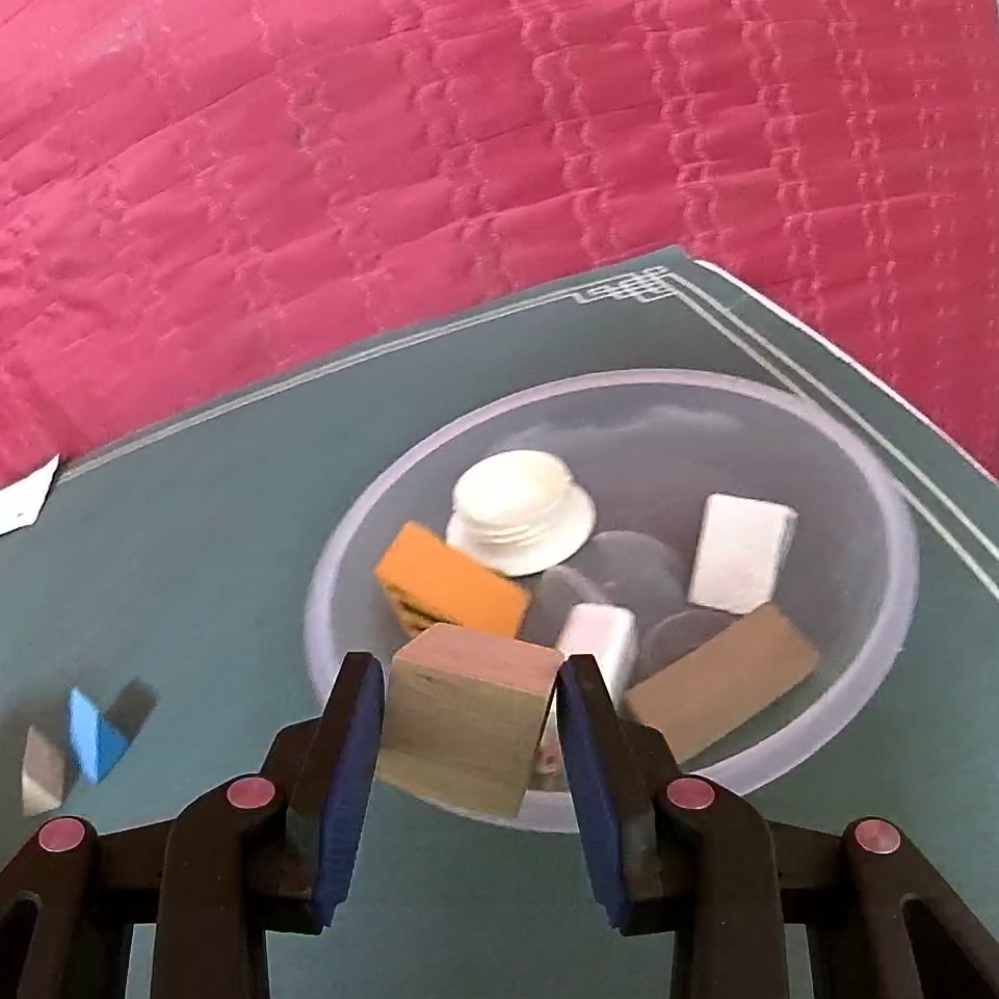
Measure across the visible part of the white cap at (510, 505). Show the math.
Real size ≈ 6.0 cm
Opposite edges: (462, 476), (579, 547)
Size in the image = sqrt((579 - 462)^2 + (547 - 476)^2) = 137 px
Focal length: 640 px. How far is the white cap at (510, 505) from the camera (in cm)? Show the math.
Distance from the camera = focal length * real size / size in the image = 640 * 6.0 / 137 = 28.0 cm
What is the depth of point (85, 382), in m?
0.538
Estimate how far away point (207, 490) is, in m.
0.418
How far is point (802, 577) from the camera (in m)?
0.216
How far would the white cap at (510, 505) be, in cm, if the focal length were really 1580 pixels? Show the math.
Distance from the camera = focal length * real size / size in the image = 1580 * 6.0 / 137 = 69.2 cm
